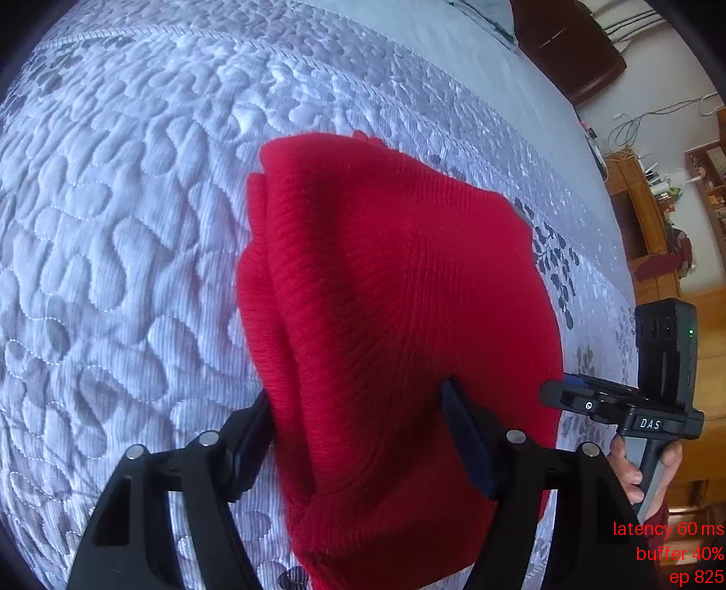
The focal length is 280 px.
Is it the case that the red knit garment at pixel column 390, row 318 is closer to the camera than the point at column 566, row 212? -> yes
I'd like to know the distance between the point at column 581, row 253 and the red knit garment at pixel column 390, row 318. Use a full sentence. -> Between the point at column 581, row 253 and the red knit garment at pixel column 390, row 318, the distance is 447 mm.
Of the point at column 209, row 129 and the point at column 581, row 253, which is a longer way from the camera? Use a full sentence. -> Given the point at column 209, row 129 and the point at column 581, row 253, the farther one from the lens is the point at column 581, row 253.
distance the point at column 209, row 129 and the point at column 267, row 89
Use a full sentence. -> The real-world distance between the point at column 209, row 129 and the point at column 267, row 89 is approximately 55 mm.
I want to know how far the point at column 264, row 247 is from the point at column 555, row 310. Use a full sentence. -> distance from the point at column 264, row 247 to the point at column 555, row 310 is roughly 317 mm
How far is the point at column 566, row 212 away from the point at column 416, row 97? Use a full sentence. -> The point at column 566, row 212 and the point at column 416, row 97 sit about 333 mm from each other.
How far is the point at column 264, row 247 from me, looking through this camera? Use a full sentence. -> The distance between the lens and the point at column 264, row 247 is 109 mm.
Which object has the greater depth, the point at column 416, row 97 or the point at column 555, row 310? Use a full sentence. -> Between the point at column 416, row 97 and the point at column 555, row 310, the one lying at greater depth is the point at column 555, row 310.
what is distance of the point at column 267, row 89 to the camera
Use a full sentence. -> The depth at the point at column 267, row 89 is 131 mm.
